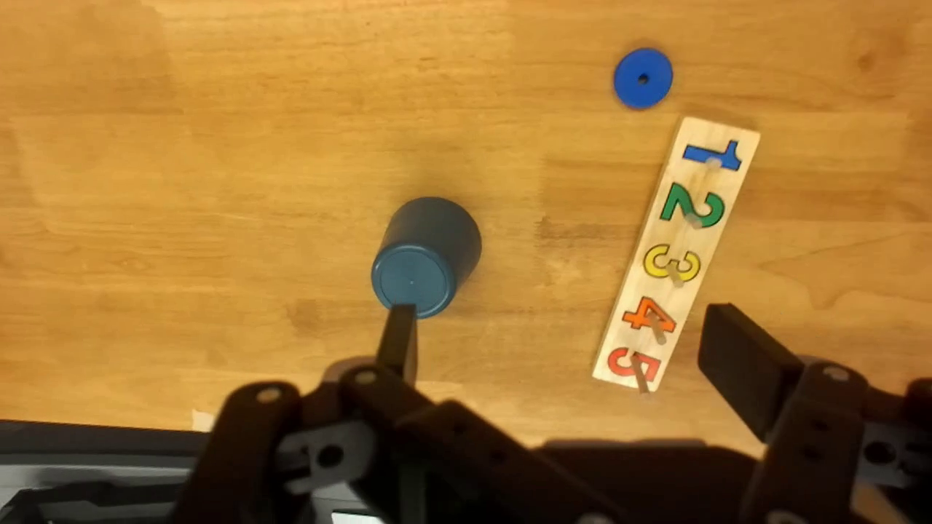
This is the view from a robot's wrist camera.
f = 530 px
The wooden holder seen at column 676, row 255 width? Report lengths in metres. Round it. 0.06 metres
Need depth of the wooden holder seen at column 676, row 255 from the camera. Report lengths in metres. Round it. 0.40 metres
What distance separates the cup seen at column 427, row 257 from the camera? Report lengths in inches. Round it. 13 inches
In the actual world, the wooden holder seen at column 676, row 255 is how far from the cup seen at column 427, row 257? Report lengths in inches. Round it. 8 inches
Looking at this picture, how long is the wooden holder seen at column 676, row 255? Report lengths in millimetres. 217 millimetres
